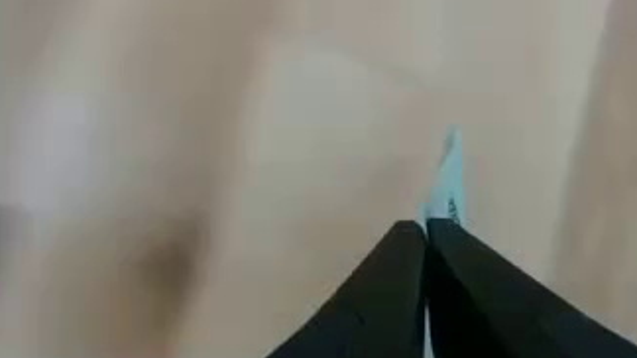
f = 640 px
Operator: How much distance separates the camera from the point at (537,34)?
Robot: 16.9 centimeters.
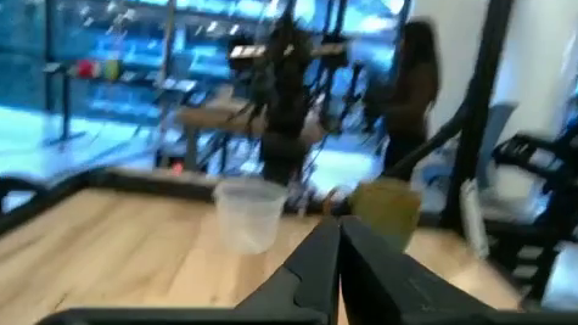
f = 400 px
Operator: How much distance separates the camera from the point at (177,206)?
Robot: 72.4 centimeters.
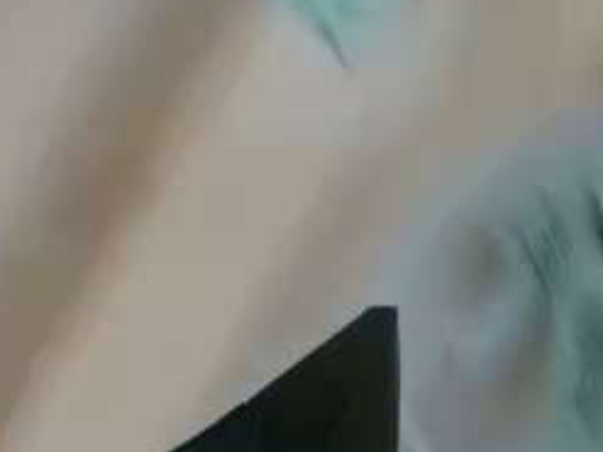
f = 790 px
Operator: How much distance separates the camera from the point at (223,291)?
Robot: 24.7 centimeters.
